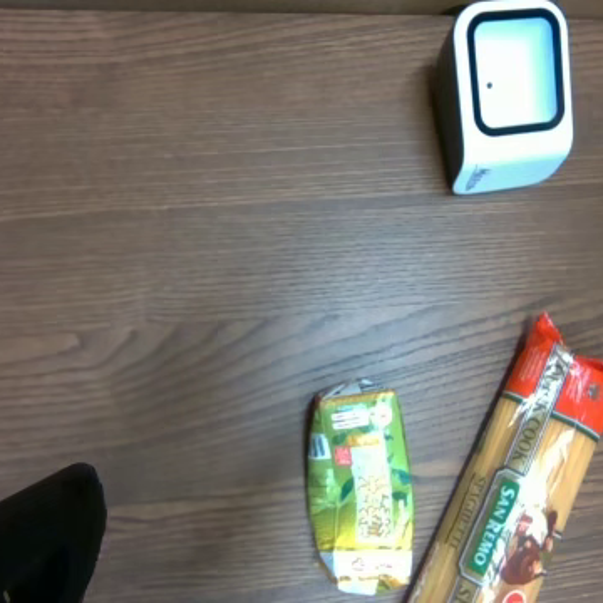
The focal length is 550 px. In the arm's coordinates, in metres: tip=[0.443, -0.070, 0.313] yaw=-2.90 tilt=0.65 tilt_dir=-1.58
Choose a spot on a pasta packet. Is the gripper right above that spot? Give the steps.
Pasta packet: at (518, 486)
Spot straight below the gripper: (299, 419)
Offset right in the picture ≈ 0.153 m
Offset up in the picture ≈ -0.045 m
Picture right, in the arm's axes = (cos(yaw), sin(yaw)) = (cos(-2.90), sin(-2.90)) = (-0.971, -0.239)
Picture up, in the arm's axes = (-sin(yaw), cos(yaw)) = (0.239, -0.971)
Move = offset right · picture right + offset up · picture up = 0.153 · (-0.971, -0.239) + (-0.045) · (0.239, -0.971) = (-0.159, 0.007) m
New position = tip + move = (0.443, -0.070) + (-0.159, 0.007) = (0.284, -0.063) m
Distance to move = √((-0.159)² + 0.007²) = 0.159 m
Lined up (within 0.02 m)? 0.159 ≥ 0.02, so no
